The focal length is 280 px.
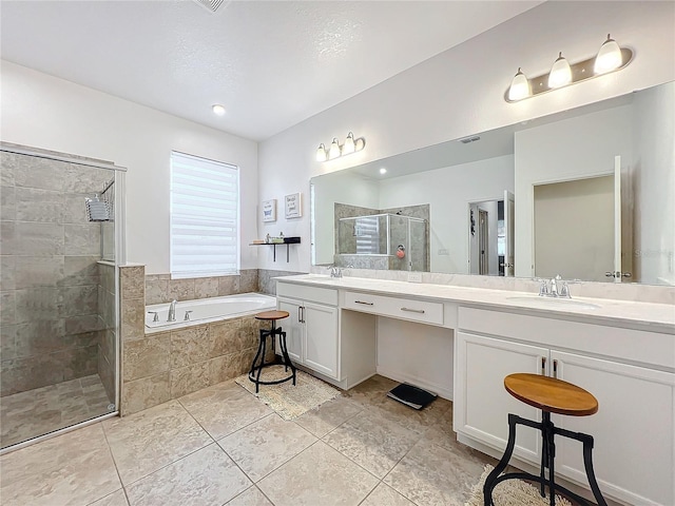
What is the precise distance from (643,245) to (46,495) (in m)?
3.18

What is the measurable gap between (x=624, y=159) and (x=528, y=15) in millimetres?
1040

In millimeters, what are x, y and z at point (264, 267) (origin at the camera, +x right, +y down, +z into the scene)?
(-966, 188, 3701)

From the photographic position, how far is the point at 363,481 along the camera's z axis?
140cm

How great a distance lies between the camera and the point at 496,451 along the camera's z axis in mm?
1535

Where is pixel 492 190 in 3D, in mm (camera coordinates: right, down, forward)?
(1080, -439, 1963)

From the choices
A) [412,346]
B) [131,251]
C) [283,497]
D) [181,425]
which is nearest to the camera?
[283,497]

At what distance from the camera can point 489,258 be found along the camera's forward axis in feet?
6.39

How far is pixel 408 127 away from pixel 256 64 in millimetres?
1308

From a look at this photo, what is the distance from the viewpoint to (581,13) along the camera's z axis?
154 cm

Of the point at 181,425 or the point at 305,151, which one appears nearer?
the point at 181,425

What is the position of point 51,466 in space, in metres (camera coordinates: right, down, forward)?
(-1.54, 1.15, 1.51)

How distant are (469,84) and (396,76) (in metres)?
0.66

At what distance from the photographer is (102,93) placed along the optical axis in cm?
259

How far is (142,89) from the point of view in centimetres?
254

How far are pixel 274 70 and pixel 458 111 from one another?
149 centimetres

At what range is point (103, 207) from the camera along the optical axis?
2336 mm

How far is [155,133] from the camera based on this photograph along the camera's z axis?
292 centimetres

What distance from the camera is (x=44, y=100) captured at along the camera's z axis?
90.9 inches

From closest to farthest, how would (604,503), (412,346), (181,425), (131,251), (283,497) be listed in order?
(604,503)
(283,497)
(181,425)
(412,346)
(131,251)

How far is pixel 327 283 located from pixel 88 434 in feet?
6.03

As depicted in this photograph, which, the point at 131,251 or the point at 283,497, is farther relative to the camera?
the point at 131,251

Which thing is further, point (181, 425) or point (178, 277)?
point (178, 277)
